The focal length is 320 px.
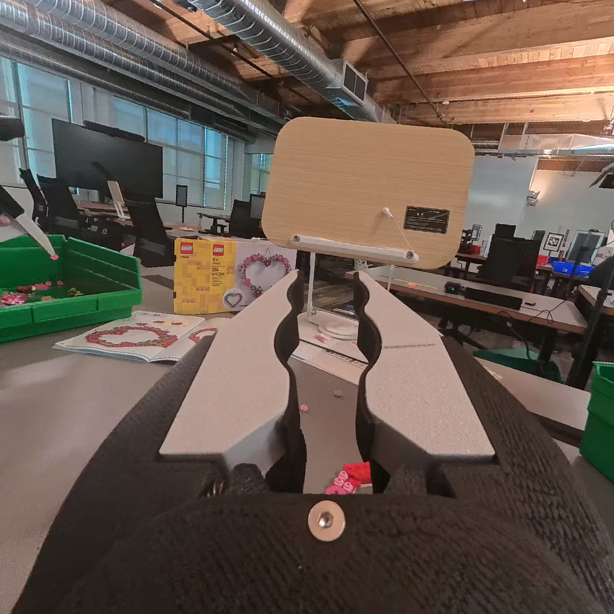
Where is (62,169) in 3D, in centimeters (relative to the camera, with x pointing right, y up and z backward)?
(-375.9, 215.6, -519.9)

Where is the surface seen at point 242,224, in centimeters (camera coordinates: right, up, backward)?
(-88.2, 119.1, -459.4)

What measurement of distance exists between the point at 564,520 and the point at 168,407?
8.1 cm

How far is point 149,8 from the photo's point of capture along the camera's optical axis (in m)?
4.47

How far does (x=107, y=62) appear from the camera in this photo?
476.1 centimetres

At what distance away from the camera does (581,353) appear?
1260 millimetres

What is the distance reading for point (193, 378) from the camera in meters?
0.08

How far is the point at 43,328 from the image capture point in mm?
464

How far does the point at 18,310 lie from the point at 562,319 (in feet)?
5.78

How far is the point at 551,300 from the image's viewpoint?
1.77 meters

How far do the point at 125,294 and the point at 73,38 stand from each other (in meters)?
5.88

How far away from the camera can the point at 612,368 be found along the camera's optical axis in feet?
0.98

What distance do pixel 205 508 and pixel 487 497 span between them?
0.160 ft

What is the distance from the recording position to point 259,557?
0.05 metres

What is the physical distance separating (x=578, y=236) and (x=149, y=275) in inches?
140.32

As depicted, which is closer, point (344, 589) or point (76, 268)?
point (344, 589)

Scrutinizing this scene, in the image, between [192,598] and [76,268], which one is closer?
[192,598]

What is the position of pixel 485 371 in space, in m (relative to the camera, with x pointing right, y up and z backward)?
(0.047, -0.017, -0.079)

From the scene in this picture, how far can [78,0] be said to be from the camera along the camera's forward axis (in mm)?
3662

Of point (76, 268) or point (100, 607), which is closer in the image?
point (100, 607)

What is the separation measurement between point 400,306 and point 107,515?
9.0 centimetres
